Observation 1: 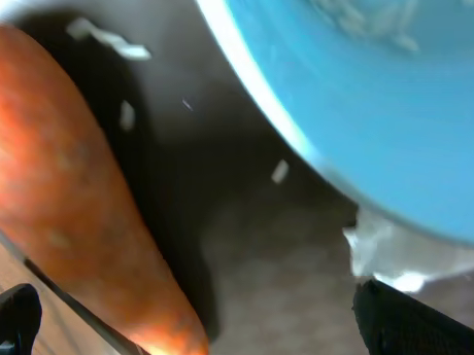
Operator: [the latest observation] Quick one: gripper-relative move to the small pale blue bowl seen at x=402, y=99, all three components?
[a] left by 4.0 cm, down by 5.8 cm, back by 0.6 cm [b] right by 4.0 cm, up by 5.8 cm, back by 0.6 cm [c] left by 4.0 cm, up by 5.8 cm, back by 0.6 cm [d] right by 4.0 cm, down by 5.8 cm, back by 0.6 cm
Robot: b
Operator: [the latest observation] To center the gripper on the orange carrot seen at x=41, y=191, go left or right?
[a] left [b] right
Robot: a
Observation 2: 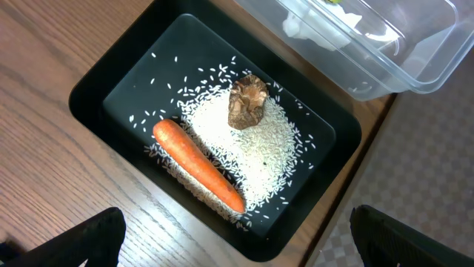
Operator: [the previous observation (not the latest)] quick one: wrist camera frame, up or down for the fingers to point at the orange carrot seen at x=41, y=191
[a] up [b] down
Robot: a
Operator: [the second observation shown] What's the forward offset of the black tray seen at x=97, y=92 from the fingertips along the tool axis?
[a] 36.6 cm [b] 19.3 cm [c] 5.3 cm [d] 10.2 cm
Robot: b
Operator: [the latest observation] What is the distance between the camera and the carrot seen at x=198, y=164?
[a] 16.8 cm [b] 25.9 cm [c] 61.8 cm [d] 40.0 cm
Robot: b
